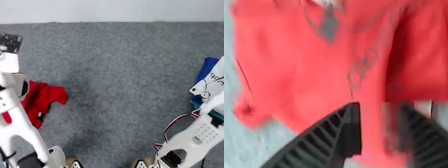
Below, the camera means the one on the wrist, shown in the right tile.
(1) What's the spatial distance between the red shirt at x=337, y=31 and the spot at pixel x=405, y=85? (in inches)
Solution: 2.5
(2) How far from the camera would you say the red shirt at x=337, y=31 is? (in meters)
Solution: 0.244
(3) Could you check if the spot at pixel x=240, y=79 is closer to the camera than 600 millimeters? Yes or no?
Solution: yes
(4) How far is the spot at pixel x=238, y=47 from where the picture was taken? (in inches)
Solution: 12.4
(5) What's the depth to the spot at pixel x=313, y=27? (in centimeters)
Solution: 27.9
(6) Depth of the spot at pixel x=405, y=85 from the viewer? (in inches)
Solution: 9.6
